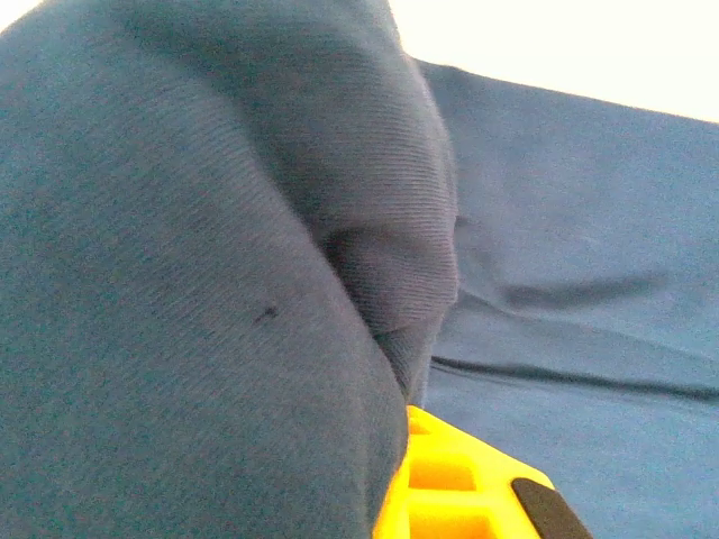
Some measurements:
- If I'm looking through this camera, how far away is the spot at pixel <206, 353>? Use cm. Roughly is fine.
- Approximately 5 centimetres.
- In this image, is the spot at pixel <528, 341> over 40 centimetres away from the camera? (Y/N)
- N
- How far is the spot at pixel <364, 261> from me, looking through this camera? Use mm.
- The spot at pixel <364, 261> sits about 76 millimetres away.
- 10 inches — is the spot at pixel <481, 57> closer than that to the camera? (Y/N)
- Y
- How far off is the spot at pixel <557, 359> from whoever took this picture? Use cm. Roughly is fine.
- Estimated at 20 centimetres.
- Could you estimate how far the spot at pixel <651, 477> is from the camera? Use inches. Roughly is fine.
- It's 8 inches away.
